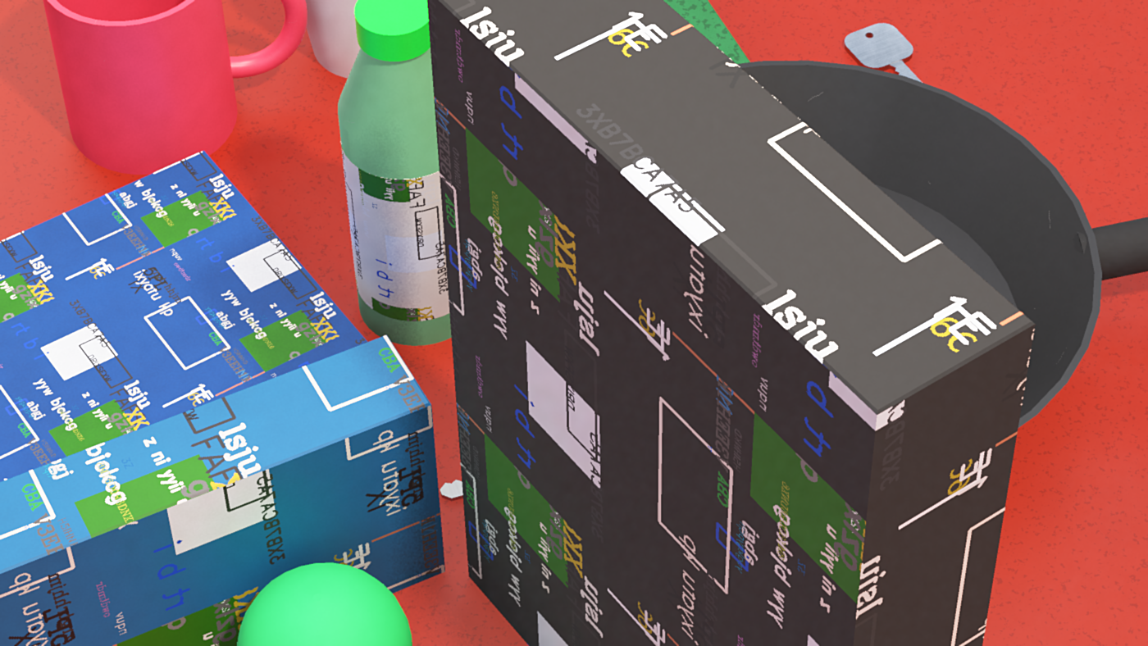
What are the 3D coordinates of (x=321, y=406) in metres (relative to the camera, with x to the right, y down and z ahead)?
(-0.090, 0.030, 0.944)

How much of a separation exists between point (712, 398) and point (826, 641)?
0.079 meters

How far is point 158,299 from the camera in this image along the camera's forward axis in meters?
1.086

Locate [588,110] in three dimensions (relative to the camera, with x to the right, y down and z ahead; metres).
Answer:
(0.004, -0.061, 0.762)

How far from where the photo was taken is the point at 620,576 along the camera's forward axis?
0.882 m

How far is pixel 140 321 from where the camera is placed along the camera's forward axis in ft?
3.535

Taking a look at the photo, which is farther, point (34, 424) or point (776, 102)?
point (34, 424)

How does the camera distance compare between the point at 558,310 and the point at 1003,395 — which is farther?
the point at 558,310

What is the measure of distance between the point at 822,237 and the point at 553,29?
115 mm

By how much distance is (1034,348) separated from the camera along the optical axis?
1075mm

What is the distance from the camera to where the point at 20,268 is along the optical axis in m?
1.099

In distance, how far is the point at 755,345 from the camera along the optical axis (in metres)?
0.723

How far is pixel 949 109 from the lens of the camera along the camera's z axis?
1.130 metres

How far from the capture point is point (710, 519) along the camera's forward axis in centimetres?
80.0

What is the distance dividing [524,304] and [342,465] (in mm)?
130

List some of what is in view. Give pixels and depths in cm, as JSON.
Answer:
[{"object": "bottle", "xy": [394, 175], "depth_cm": 102.6}]

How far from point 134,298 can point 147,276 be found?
0.043ft

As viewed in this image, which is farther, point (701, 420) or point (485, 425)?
point (485, 425)
